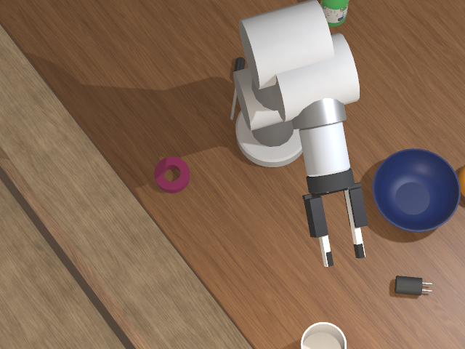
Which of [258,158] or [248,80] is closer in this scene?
[248,80]

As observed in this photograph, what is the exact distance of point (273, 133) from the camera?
190.7cm

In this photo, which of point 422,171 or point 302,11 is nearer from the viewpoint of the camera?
point 302,11

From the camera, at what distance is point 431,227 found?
190.4cm

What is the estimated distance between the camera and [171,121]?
202.7cm

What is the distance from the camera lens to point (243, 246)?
1943 mm

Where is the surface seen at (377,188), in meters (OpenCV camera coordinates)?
(0.261, 0.025, 1.942)

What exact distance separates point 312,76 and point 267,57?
2.83 inches

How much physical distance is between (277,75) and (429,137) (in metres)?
0.575

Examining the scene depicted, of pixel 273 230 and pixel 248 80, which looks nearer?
pixel 248 80

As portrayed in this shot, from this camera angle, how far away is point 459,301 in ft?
6.233

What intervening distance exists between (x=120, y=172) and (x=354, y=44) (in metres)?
0.511

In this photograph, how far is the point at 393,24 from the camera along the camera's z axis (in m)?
2.085

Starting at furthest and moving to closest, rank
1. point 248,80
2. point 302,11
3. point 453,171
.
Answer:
1. point 453,171
2. point 248,80
3. point 302,11

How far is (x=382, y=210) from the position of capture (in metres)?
1.929

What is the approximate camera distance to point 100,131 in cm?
202.5

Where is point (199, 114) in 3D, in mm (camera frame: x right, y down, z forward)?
(-62, -113, 2031)

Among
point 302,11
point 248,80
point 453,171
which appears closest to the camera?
point 302,11

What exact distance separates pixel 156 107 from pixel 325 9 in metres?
0.368

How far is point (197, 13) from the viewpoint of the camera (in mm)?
2103

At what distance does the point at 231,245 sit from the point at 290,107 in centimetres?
47.4

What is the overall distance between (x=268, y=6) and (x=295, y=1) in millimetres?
54

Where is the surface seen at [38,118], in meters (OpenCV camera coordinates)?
(-0.516, -0.148, 2.873)
